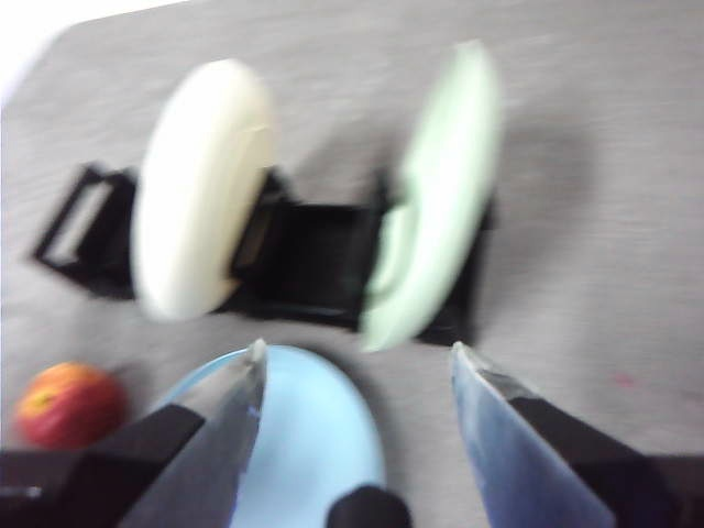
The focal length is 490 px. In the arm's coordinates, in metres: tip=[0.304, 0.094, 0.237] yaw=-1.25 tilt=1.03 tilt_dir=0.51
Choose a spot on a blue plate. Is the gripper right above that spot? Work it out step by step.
Blue plate: pixel (319, 451)
Going straight down, the gripper lands at: (462, 511)
Error right in the picture: about -0.094 m
Error up in the picture: about 0.042 m
Picture right, in the arm's axes = (cos(yaw), sin(yaw)) = (cos(-1.25), sin(-1.25)) = (0.315, -0.949)
Picture up, in the arm's axes = (-sin(yaw), cos(yaw)) = (0.949, 0.315)
Move = error right * picture right + error up * picture up = -0.094 * (0.315, -0.949) + 0.042 * (0.949, 0.315) = (0.010, 0.102) m
Goal = tip + move = (0.304, 0.094) + (0.010, 0.102) = (0.314, 0.196) m
Length of the move = sqrt(0.010^2 + 0.102^2) = 0.102 m
Lined up (within 0.02 m)? 0.102 >= 0.02, so no
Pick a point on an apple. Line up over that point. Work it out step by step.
Apple: pixel (74, 404)
Going straight down, the gripper lands at: (462, 511)
Error right in the picture: about -0.274 m
Error up in the picture: about 0.076 m
Picture right, in the arm's axes = (cos(yaw), sin(yaw)) = (cos(-1.25), sin(-1.25)) = (0.315, -0.949)
Picture up, in the arm's axes = (-sin(yaw), cos(yaw)) = (0.949, 0.315)
Move = error right * picture right + error up * picture up = -0.274 * (0.315, -0.949) + 0.076 * (0.949, 0.315) = (-0.014, 0.284) m
Goal = tip + move = (0.304, 0.094) + (-0.014, 0.284) = (0.290, 0.378) m
Length of the move = sqrt((-0.014)^2 + 0.284^2) = 0.284 m
Lined up before moving (within 0.02 m)? 0.284 >= 0.02, so no
